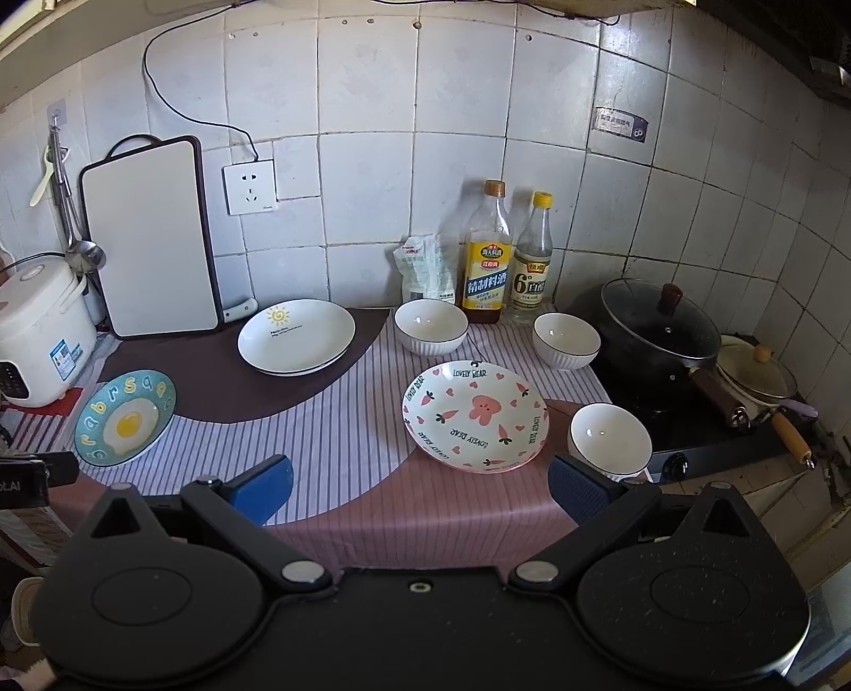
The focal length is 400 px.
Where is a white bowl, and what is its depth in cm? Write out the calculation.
Position in the image: (432, 327)
Opposite edges: (397, 327), (467, 327)
Span in the image = 467 - 397 = 70 px
Physical span ≈ 11.4 cm
Distance = focal length * physical span / span in the image = 400 * 11.4 / 70 = 65.1 cm
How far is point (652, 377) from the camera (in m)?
0.569
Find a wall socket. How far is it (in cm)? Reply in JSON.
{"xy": [249, 183], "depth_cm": 56.6}
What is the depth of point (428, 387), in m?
0.567
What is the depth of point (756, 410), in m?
0.552
